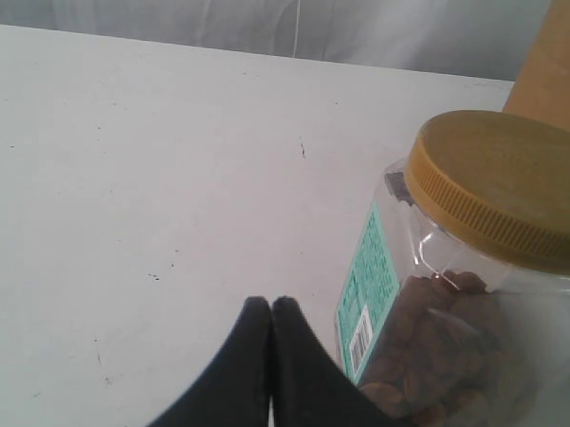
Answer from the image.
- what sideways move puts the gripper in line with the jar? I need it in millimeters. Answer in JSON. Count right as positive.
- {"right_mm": 73}
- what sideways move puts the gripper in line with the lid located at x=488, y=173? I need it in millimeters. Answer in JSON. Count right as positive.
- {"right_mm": 85}
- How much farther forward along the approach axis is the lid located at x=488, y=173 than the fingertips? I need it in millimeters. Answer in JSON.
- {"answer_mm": 74}
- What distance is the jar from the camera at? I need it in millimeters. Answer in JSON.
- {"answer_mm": 188}
